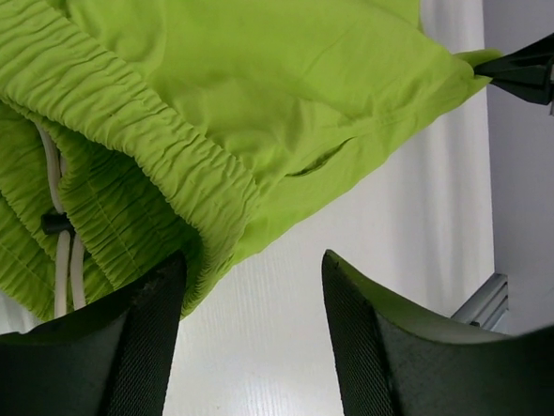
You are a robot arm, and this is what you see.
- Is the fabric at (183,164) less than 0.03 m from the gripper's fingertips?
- No.
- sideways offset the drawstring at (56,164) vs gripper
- Roughly 8.2 cm left for the drawstring at (56,164).
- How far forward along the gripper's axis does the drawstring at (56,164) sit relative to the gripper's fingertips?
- The drawstring at (56,164) is 3.3 cm ahead.
